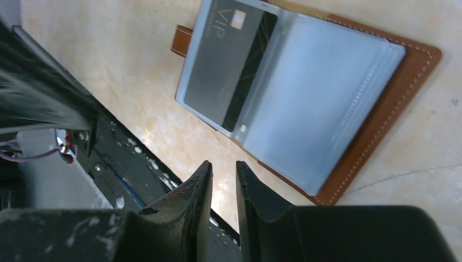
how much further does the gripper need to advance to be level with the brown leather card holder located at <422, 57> The remaining forward travel before the fingers are even with the brown leather card holder located at <422, 57> is 1.8cm.
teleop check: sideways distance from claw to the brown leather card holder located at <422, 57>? To line the gripper up with the brown leather card holder located at <422, 57>, it needs to move 9.5cm to the right.
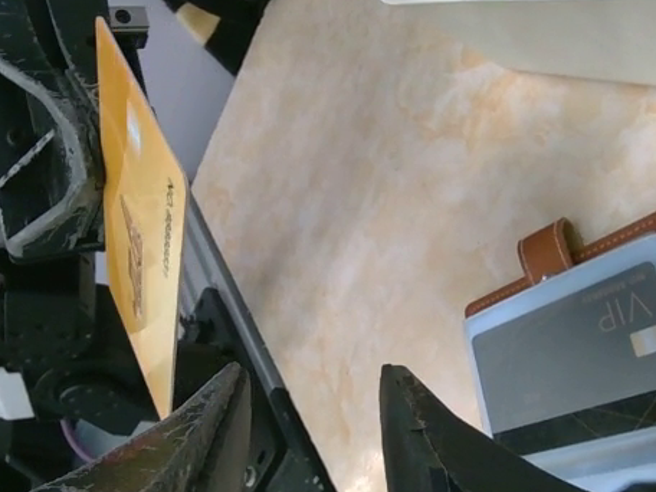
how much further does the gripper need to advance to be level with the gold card The remaining forward travel before the fingers are even with the gold card is 1.6cm.
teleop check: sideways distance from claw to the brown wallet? To line the gripper up with the brown wallet, it needs to move 9.1cm to the right.
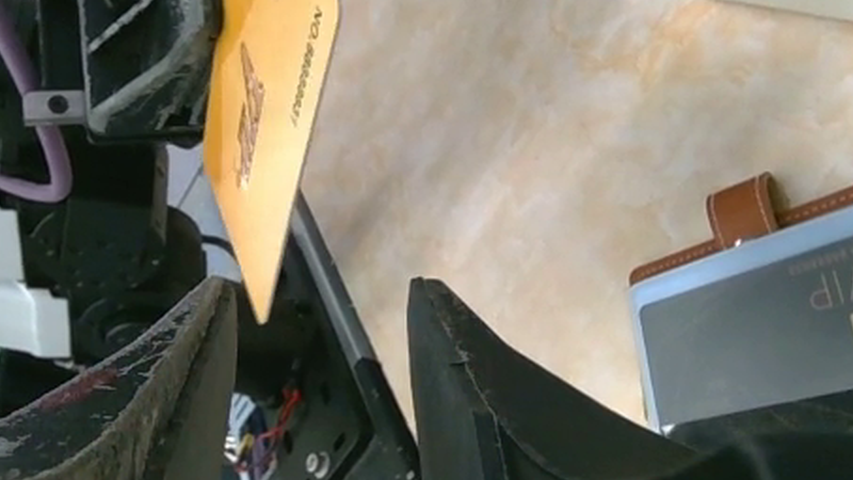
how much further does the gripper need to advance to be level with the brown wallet The remaining forward travel before the fingers are even with the brown wallet is 8.5cm.
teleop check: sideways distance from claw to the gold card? To line the gripper up with the gold card, it needs to move 0.7cm to the left.
